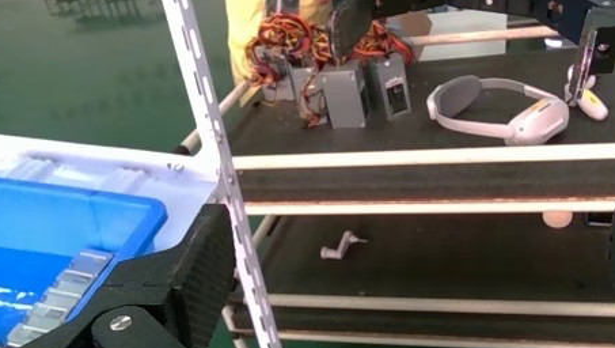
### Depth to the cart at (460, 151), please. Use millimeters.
about 1074 millimeters

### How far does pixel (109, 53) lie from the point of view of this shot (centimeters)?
about 472.6 centimeters

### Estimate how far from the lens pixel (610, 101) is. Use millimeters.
about 1235 millimeters

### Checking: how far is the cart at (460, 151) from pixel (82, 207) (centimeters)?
about 71.2 centimeters

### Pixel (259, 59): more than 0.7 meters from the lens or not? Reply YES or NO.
YES

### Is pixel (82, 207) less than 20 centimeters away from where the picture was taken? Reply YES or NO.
NO

